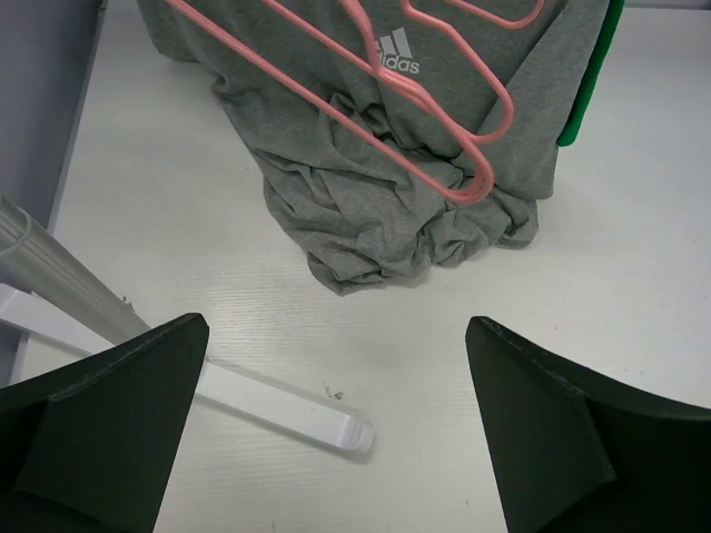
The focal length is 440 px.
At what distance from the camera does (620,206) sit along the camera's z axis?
507mm

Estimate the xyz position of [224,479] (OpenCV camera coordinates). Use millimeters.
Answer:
(-112, 182, 364)

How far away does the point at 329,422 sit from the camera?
0.369 meters

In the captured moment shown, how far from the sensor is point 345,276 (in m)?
0.419

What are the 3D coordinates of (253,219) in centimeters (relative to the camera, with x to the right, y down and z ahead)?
(-10.9, -5.0, 46.4)

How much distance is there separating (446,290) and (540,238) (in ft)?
0.421

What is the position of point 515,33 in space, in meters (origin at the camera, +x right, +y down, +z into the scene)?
(0.110, -0.160, 0.300)

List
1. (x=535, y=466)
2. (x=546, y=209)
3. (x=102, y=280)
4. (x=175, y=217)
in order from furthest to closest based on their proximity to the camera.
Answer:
(x=546, y=209), (x=175, y=217), (x=102, y=280), (x=535, y=466)

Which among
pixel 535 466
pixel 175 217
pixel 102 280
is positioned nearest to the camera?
pixel 535 466

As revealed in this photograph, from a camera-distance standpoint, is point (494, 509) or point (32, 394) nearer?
point (32, 394)

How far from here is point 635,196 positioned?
0.515m

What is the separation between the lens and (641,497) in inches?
2.42

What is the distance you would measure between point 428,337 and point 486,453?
11.6 cm

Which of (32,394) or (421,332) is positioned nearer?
(32,394)

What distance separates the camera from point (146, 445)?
0.352 ft

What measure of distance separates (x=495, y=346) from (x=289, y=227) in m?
0.353

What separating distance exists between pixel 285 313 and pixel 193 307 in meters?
0.090

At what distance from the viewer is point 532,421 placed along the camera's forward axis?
0.094 meters

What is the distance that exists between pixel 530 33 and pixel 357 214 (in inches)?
7.79

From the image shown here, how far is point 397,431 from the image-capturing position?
1.283 ft

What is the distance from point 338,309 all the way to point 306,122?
199 mm

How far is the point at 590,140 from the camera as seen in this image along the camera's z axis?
54.4 cm

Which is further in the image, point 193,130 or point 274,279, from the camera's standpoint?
point 193,130
